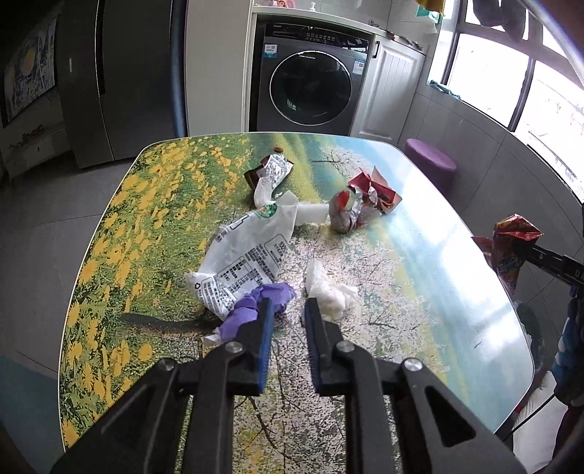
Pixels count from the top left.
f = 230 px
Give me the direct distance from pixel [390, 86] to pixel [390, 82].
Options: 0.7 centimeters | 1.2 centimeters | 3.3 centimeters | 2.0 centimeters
3.3 centimeters
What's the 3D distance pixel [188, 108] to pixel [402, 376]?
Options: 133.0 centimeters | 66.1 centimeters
133.0 centimeters
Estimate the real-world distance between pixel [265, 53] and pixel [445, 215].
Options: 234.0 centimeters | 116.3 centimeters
116.3 centimeters
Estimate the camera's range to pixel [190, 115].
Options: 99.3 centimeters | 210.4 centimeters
99.3 centimeters
